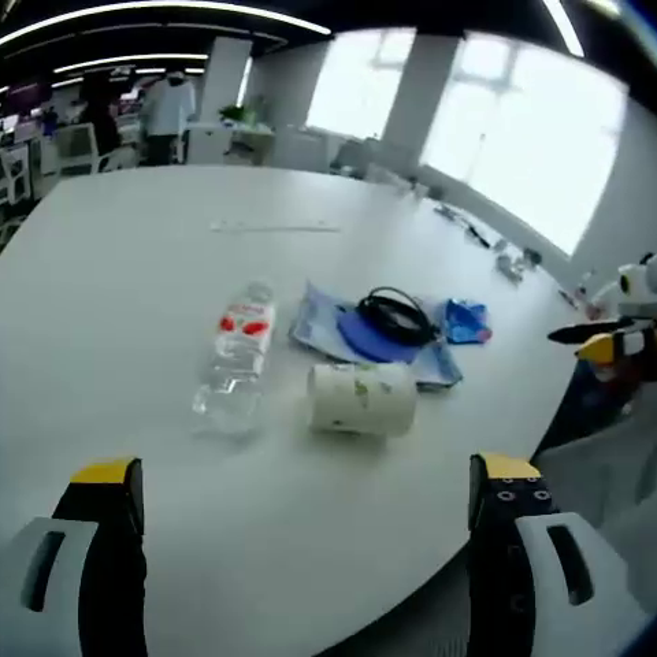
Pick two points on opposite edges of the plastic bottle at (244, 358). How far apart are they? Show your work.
True size ≈ 4.2 cm
Endpoints: (212, 353), (263, 362)
Size in the image = sqrt((263 - 212)^2 + (362 - 353)^2) = 52 px
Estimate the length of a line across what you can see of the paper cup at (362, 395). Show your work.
True size ≈ 5.5 cm
Endpoints: (362, 366), (362, 433)
Size in the image = 433 - 366 = 67 px
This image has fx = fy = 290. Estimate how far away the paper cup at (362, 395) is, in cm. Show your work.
Distance = focal length * true size / size in the image = 290 * 5.5 / 67 = 23.8 cm
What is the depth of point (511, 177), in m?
1.652
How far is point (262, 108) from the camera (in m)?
4.361
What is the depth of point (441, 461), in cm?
24.7
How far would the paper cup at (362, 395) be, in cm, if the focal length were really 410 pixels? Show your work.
Distance = focal length * true size / size in the image = 410 * 5.5 / 67 = 33.7 cm
